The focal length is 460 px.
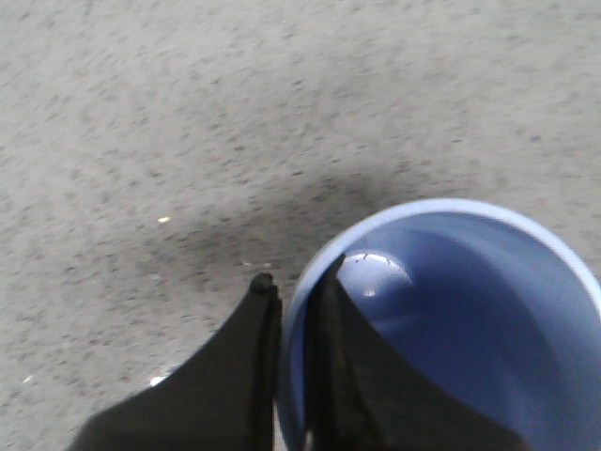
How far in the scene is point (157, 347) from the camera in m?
0.208

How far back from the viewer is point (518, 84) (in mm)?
223

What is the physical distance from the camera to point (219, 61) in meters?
0.224

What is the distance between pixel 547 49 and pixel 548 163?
0.184ft

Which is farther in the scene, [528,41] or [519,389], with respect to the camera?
[528,41]

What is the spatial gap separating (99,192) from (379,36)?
15.3 centimetres

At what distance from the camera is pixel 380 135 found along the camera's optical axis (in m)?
0.220

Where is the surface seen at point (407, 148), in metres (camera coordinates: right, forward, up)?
(0.050, 0.219, 0.026)

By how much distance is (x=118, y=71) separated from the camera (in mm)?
223

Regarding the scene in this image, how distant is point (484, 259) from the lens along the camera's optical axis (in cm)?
14.4

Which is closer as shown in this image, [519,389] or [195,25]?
[519,389]

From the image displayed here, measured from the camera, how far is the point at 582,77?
8.79 inches

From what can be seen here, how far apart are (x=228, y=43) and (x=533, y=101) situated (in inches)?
5.88

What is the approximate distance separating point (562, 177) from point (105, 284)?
0.714ft

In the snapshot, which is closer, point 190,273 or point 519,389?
point 519,389

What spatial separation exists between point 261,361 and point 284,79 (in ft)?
0.544

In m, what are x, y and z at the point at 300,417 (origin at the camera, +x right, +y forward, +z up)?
(0.000, 0.106, -0.049)

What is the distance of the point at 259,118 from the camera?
221 millimetres

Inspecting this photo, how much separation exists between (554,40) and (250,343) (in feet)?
0.721

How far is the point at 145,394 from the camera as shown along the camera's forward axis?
6.7 cm

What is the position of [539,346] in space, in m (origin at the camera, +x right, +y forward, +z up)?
(0.067, 0.130, -0.040)
